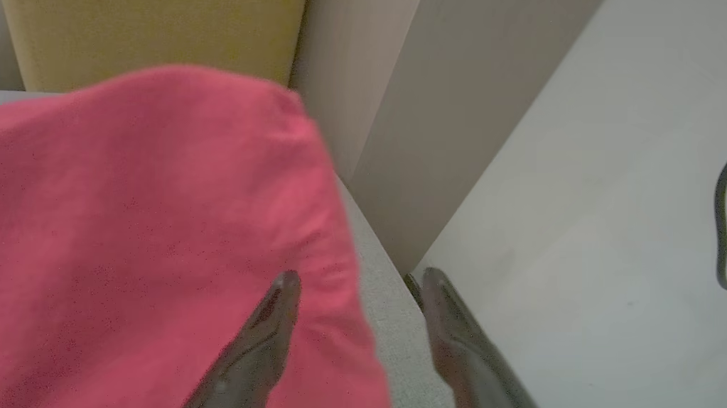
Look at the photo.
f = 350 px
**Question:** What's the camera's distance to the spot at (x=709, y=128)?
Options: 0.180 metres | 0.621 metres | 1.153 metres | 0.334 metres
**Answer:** 0.334 metres

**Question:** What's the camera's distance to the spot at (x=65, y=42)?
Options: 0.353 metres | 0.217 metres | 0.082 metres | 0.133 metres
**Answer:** 0.353 metres

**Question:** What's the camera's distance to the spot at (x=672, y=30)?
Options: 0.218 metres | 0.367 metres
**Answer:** 0.367 metres

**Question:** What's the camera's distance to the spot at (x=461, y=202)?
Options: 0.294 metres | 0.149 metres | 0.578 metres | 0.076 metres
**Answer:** 0.578 metres

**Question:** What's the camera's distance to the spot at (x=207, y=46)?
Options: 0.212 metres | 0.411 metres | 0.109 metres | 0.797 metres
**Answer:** 0.411 metres

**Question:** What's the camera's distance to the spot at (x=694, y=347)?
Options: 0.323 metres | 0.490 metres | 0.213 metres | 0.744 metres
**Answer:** 0.323 metres

